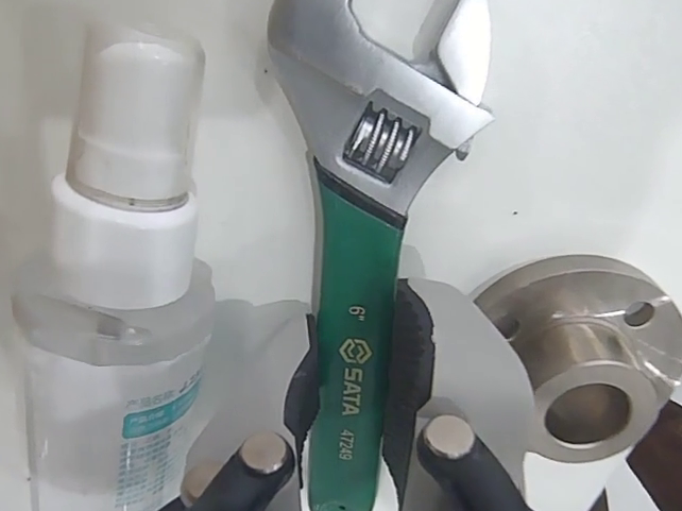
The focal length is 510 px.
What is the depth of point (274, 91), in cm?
10.0
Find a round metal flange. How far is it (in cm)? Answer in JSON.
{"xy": [601, 345], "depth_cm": 10.7}
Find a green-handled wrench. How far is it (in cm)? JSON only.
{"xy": [379, 120], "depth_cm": 9.4}
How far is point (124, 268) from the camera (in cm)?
8.9
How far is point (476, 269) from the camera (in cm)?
11.8
